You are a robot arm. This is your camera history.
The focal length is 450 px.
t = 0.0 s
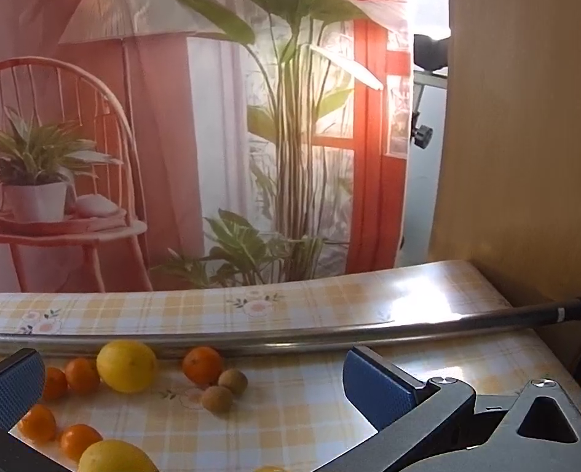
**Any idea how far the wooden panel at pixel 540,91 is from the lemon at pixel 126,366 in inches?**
distance from the wooden panel at pixel 540,91 to the lemon at pixel 126,366 is roughly 23.7in

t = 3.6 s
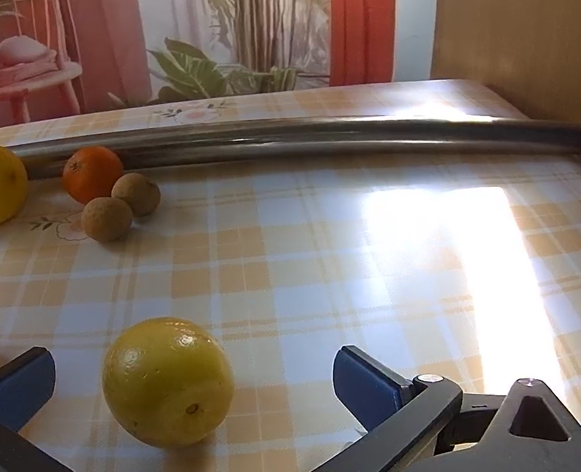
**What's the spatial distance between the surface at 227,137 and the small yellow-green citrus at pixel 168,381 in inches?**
The small yellow-green citrus at pixel 168,381 lies at a distance from the surface at 227,137 of about 7.9in.

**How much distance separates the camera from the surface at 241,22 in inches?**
The z-distance from the camera to the surface at 241,22 is 24.8in.

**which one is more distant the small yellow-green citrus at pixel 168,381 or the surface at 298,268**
As for the small yellow-green citrus at pixel 168,381 and the surface at 298,268, the farther away is the surface at 298,268.

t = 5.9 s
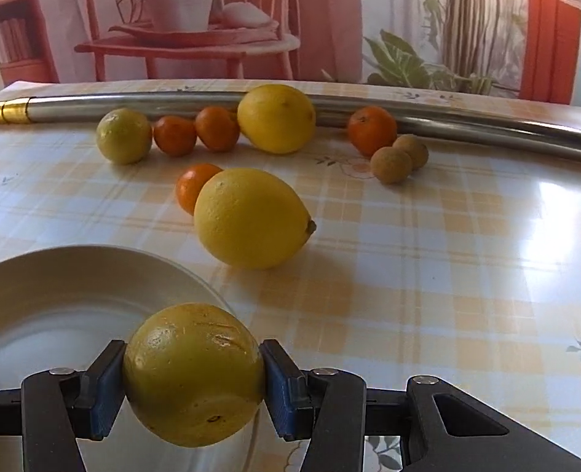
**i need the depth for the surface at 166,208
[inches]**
From the lens, the surface at 166,208 is about 12.2in away.

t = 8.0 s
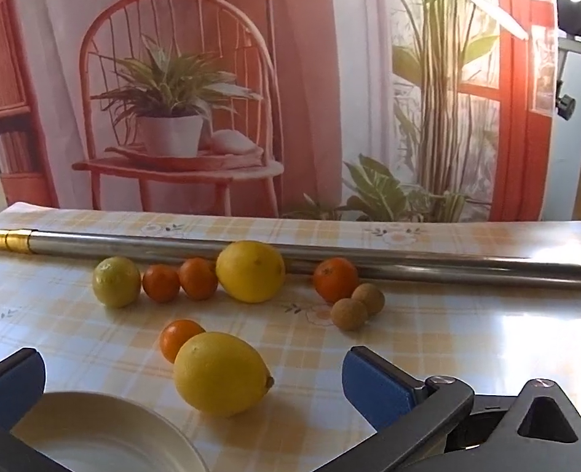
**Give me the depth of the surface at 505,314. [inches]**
The estimated depth of the surface at 505,314 from the camera is 14.8in.

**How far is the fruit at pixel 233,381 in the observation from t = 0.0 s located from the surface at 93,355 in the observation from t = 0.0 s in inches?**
Taking depth into account, the fruit at pixel 233,381 in the observation from t = 0.0 s and the surface at 93,355 in the observation from t = 0.0 s are 6.3in apart.

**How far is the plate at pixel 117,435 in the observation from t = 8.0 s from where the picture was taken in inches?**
The distance between the lens and the plate at pixel 117,435 in the observation from t = 8.0 s is 10.2in.

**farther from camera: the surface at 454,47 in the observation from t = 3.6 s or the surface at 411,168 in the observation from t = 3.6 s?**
Out of the surface at 454,47 in the observation from t = 3.6 s and the surface at 411,168 in the observation from t = 3.6 s, the one further from the camera is the surface at 454,47 in the observation from t = 3.6 s.

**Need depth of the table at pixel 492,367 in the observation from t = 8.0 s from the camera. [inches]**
The photo places the table at pixel 492,367 in the observation from t = 8.0 s at a depth of 12.6in.

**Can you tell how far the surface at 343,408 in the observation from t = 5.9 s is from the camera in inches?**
The surface at 343,408 in the observation from t = 5.9 s sits 3.3in from the camera.

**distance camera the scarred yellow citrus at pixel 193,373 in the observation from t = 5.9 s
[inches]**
The scene depth at the scarred yellow citrus at pixel 193,373 in the observation from t = 5.9 s is 4.4in.

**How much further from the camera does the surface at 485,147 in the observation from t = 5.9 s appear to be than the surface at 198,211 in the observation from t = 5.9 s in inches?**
Relative to the camera, the surface at 485,147 in the observation from t = 5.9 s is deeper than the surface at 198,211 in the observation from t = 5.9 s by 4.9in.

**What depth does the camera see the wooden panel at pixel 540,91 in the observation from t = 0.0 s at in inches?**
The depth of the wooden panel at pixel 540,91 in the observation from t = 0.0 s is 21.0in.

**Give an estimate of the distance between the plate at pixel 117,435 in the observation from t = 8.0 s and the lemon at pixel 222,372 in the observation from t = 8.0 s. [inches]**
The distance from the plate at pixel 117,435 in the observation from t = 8.0 s to the lemon at pixel 222,372 in the observation from t = 8.0 s is 3.2in.

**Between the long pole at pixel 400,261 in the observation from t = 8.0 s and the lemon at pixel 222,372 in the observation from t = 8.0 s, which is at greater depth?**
Depth comparison of the long pole at pixel 400,261 in the observation from t = 8.0 s and the lemon at pixel 222,372 in the observation from t = 8.0 s: the farther is the long pole.

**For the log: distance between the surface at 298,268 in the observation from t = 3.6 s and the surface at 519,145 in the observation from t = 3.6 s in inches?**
The estimated distance from the surface at 519,145 in the observation from t = 3.6 s to the surface at 298,268 in the observation from t = 3.6 s is 8.9in.

